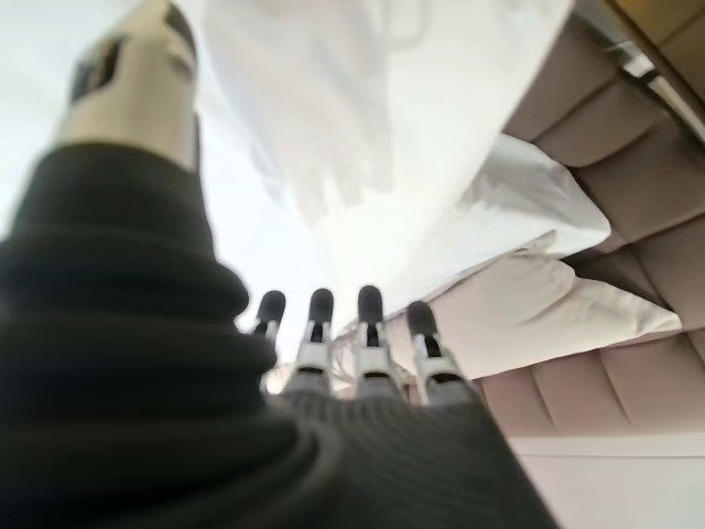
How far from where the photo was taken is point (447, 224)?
49.8cm

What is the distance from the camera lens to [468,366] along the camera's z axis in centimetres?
80.4

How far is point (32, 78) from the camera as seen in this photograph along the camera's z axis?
184 millimetres

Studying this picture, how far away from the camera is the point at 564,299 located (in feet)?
2.202

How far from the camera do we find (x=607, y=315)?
66.1 centimetres

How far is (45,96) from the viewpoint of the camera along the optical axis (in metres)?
0.190

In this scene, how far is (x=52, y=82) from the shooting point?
0.614ft

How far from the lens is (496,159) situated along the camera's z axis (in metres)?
0.556

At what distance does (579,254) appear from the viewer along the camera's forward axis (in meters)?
0.727

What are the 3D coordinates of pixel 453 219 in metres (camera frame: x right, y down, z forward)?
(0.180, -0.035, 0.494)
